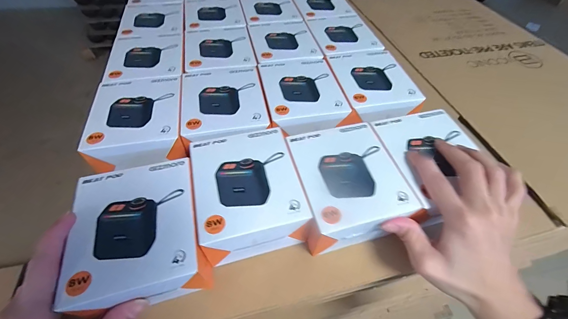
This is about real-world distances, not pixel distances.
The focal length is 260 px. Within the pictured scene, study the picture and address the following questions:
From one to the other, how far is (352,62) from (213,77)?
193mm

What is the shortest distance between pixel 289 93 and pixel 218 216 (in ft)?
0.58

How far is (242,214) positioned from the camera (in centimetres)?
22.5

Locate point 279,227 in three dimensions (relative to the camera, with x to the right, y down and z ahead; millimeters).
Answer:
(-4, 59, 225)

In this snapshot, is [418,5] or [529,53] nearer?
[529,53]

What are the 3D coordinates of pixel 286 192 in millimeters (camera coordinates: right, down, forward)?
(3, 31, 240)

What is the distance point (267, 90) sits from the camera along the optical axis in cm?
32.6

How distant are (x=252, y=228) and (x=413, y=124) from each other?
8.36 inches

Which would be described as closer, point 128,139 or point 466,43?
point 128,139

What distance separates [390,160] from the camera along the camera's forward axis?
0.26m

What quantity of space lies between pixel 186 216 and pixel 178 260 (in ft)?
0.12

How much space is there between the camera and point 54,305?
18.0 centimetres

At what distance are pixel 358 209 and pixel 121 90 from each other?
30.6 centimetres

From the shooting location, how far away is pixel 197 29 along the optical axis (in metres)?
0.41

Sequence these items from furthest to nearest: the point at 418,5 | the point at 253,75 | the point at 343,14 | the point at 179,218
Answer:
1. the point at 418,5
2. the point at 343,14
3. the point at 253,75
4. the point at 179,218

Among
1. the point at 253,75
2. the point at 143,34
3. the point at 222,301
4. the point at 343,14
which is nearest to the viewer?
the point at 222,301

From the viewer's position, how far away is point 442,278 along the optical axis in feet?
0.71

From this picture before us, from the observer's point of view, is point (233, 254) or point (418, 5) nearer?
point (233, 254)

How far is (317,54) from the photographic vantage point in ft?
1.25

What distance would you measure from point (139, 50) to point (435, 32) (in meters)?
0.56

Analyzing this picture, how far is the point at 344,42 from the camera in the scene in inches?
15.77

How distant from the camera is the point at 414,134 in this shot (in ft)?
0.94

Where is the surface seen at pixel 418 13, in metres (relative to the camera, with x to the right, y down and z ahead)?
(0.308, -0.334, 0.600)
